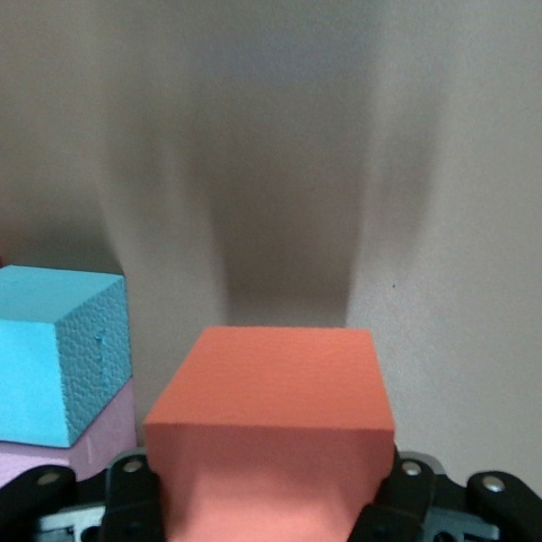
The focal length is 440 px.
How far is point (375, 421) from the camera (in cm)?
10.2
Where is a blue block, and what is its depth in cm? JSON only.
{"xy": [38, 339], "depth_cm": 16.6}
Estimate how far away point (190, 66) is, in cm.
18.6
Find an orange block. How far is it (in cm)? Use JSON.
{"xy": [269, 429], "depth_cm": 9.9}
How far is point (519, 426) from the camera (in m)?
0.23
